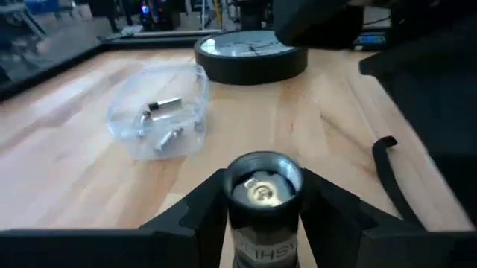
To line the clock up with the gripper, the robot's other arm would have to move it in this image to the right.
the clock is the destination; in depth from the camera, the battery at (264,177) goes farther
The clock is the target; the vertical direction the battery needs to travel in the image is up.
